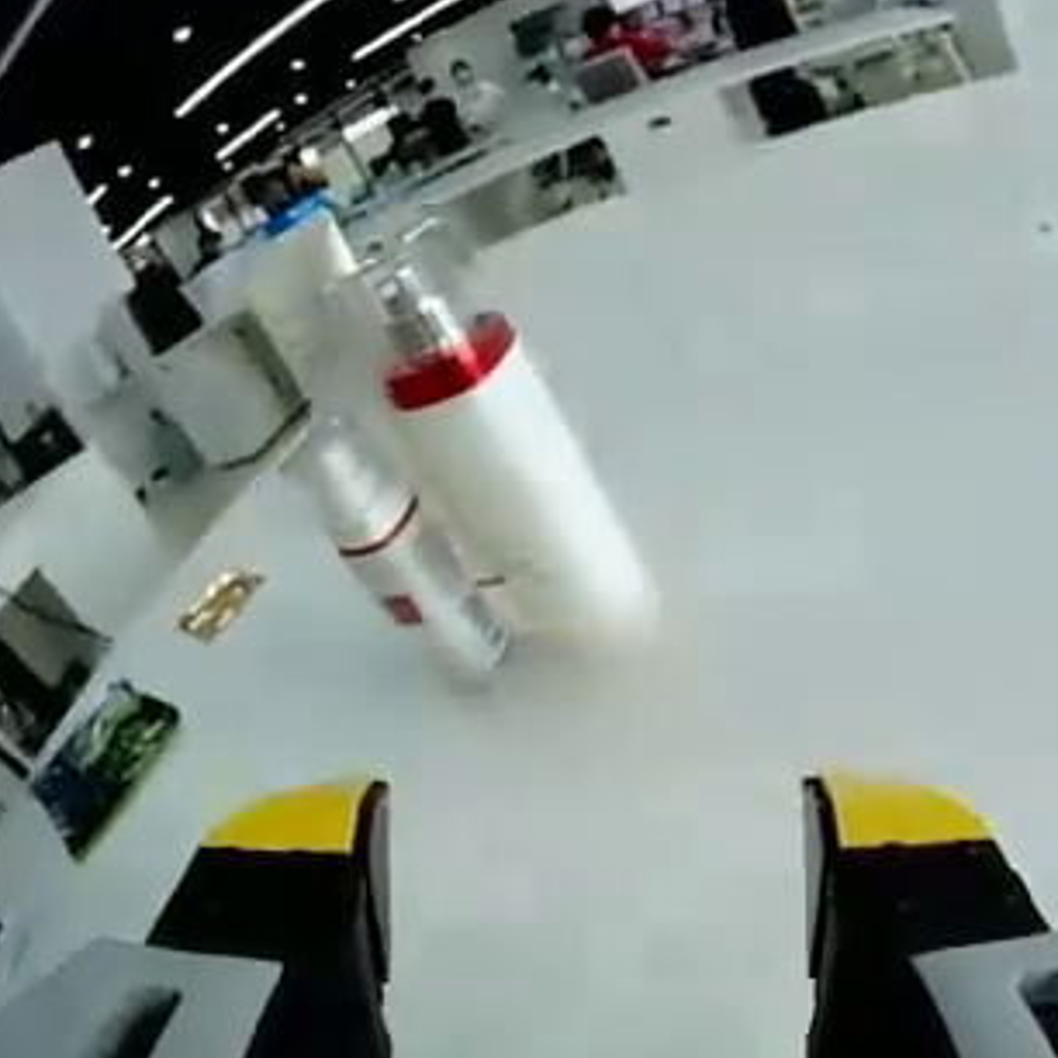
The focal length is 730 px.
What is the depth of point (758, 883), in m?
0.18
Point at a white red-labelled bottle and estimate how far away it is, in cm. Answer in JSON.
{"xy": [406, 565], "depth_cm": 24.8}
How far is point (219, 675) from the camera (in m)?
0.39
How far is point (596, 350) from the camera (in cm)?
54.9
